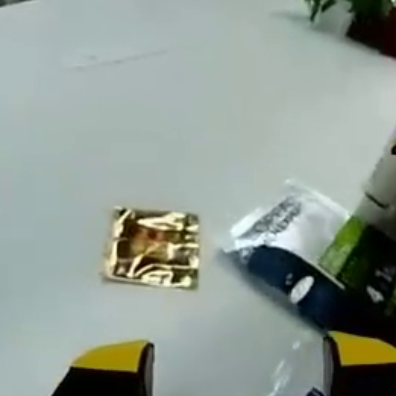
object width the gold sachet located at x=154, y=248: 6.2 centimeters
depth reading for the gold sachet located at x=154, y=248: 20.9 centimeters
